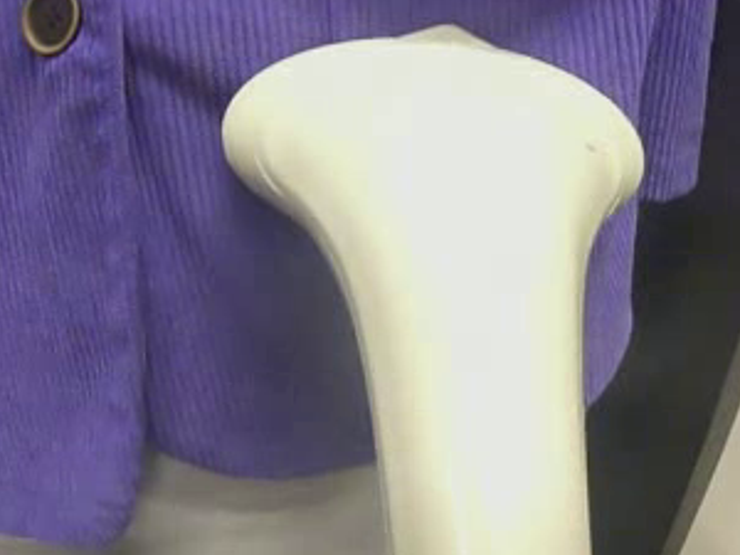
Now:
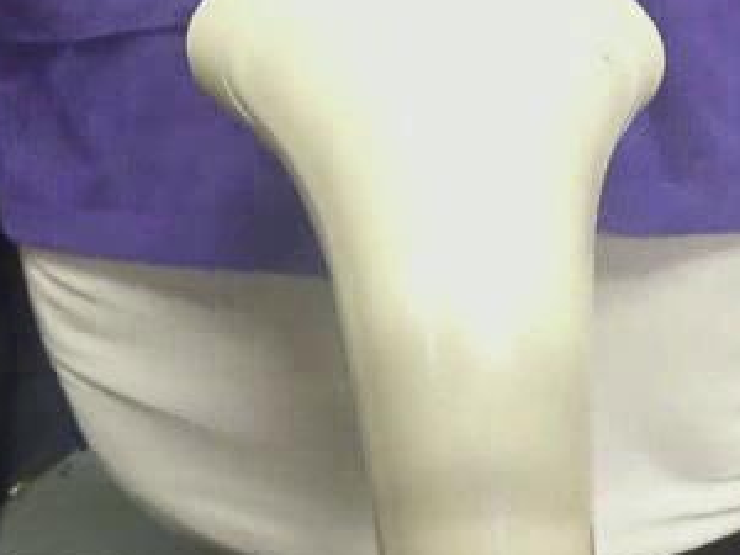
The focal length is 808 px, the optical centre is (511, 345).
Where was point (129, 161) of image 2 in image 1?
out of view
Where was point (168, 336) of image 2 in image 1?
out of view
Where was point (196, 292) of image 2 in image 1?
out of view
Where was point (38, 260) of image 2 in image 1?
out of view
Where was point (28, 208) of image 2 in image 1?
out of view
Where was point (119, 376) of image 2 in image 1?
out of view
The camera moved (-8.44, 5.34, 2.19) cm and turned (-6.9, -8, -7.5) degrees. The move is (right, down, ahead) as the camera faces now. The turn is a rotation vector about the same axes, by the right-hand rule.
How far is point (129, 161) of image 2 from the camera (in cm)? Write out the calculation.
Match in image 1: out of view, so can't triangulate
Depth by eye ≈ 24.5 cm
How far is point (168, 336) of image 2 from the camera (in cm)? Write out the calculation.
Match in image 1: out of view, so can't triangulate
Depth by eye ≈ 29.9 cm
